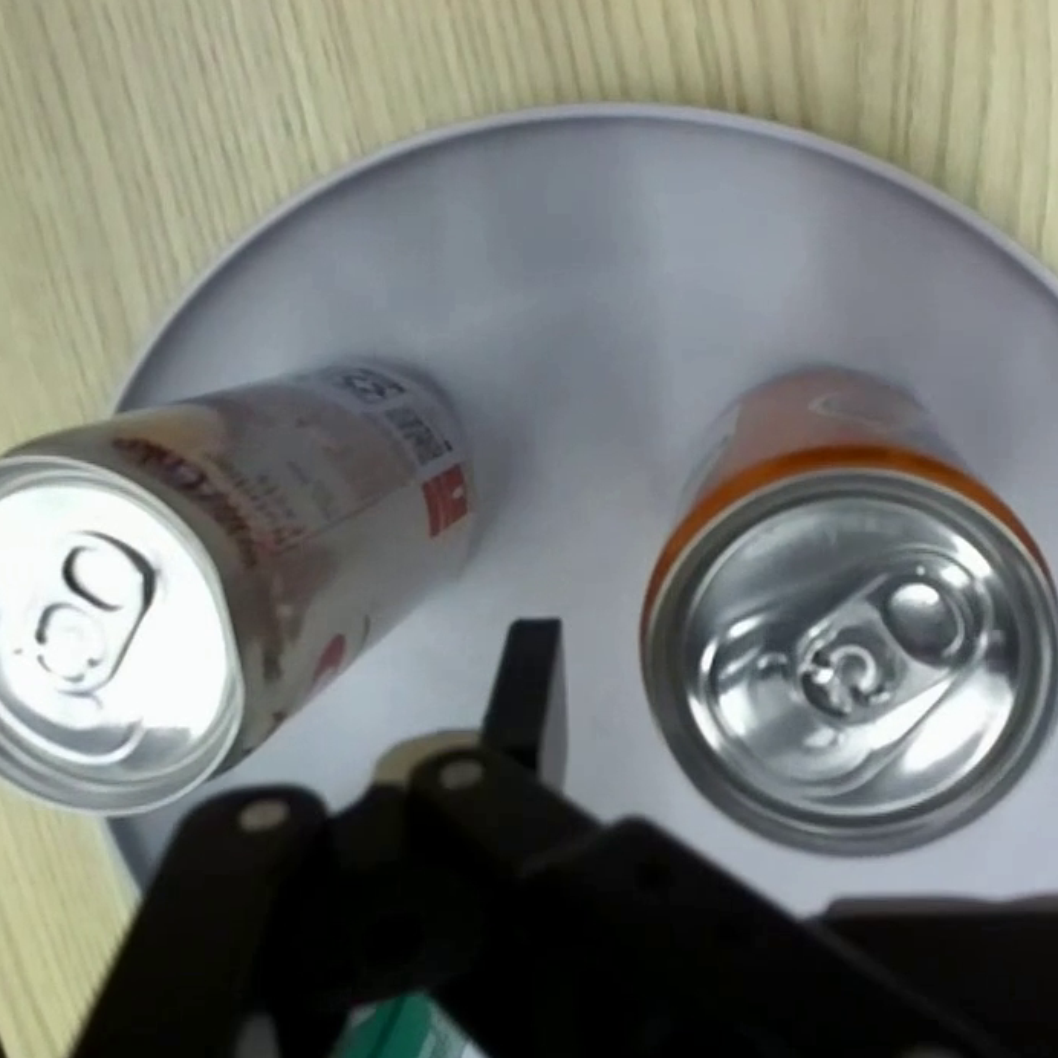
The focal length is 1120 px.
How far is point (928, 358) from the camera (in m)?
0.232
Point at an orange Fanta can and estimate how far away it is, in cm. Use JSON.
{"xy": [852, 667], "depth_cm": 14.5}
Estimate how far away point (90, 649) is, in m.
0.158
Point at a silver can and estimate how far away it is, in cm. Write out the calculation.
Location: (295, 531)
Endpoints: (107, 419), (293, 714)
Size in pixels = √((293 − 107)² + (714 − 419)²) = 349 px
True size ≈ 5.1 cm
Depth = focal length × true size ÷ size in pixels = 1120 × 5.1 ÷ 349 = 16.4 cm
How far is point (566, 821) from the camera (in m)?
0.105
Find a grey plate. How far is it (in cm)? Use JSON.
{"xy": [583, 239], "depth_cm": 23.5}
